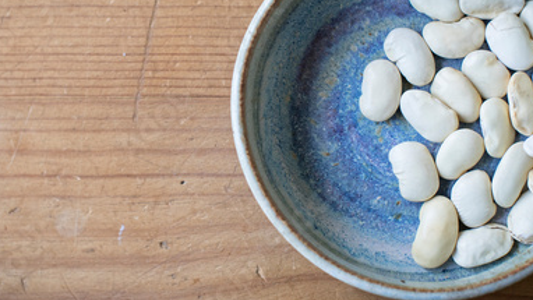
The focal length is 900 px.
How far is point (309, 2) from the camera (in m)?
0.286
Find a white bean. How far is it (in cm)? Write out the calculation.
Pixel: (436, 232)
Edge pixels: (427, 267), (443, 196)
Size in the image = sqrt((443 - 427)**2 + (267 - 196)**2) = 73 px
Physical size ~ 2.2 cm
Depth = focal length * physical size / size in the image = 900 * 2.2 / 73 = 27.1 cm
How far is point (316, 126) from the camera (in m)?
0.289
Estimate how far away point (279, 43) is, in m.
0.286
